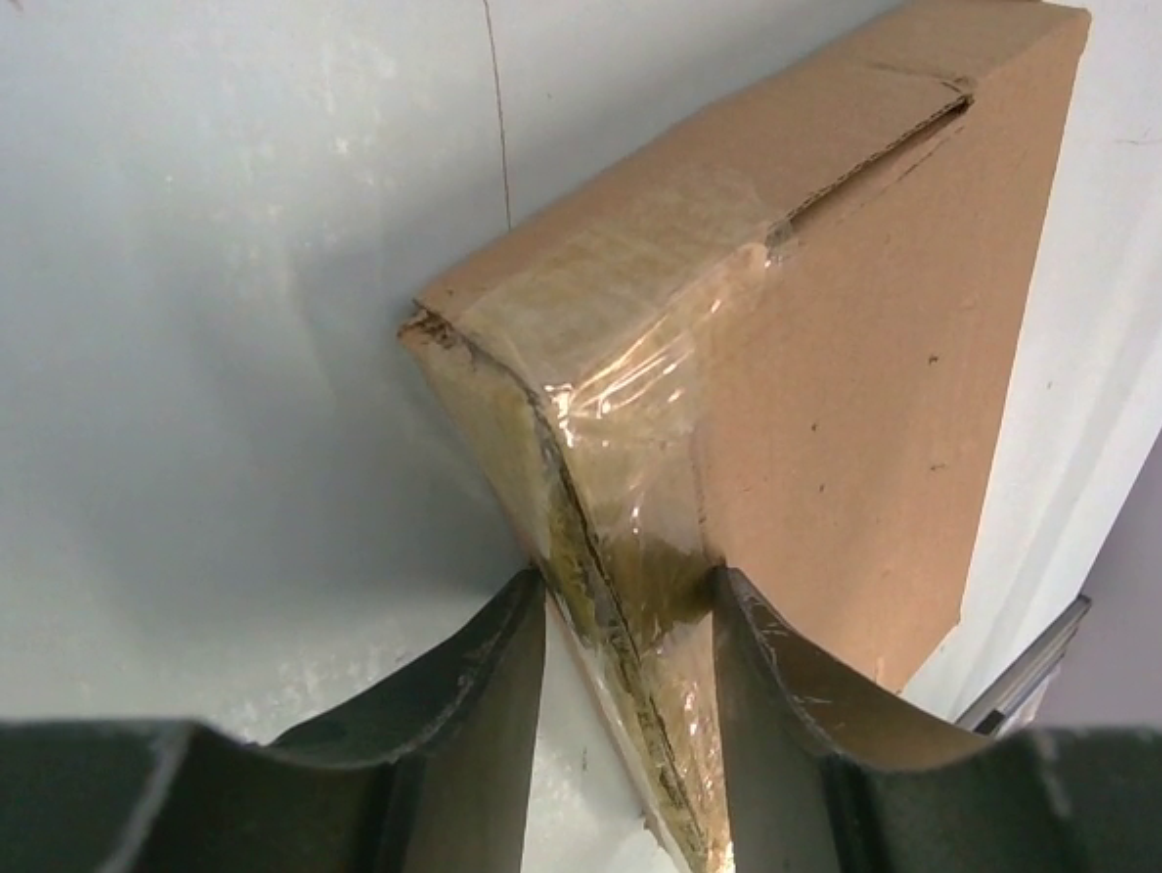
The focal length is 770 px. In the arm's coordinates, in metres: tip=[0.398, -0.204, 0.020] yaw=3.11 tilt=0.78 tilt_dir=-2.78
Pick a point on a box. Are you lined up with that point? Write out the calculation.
Box: pixel (736, 357)
Spot straight below the gripper: (623, 566)
Error right in the picture ≈ 0.004 m
Error up in the picture ≈ 0.051 m
Picture right, in the arm's axes = (cos(yaw), sin(yaw)) = (cos(3.11), sin(3.11)) = (-1.000, 0.032)
Picture up, in the arm's axes = (-sin(yaw), cos(yaw)) = (-0.032, -1.000)
Move = error right × picture right + error up × picture up = 0.004 × (-1.000, 0.032) + 0.051 × (-0.032, -1.000) = (-0.006, -0.051) m
Goal = tip + move = (0.398, -0.204) + (-0.006, -0.051) = (0.392, -0.255) m
Length of the move = √((-0.006)² + (-0.051)²) = 0.051 m
Lined up (within 0.02 m)? 0.051 ≥ 0.02, so no
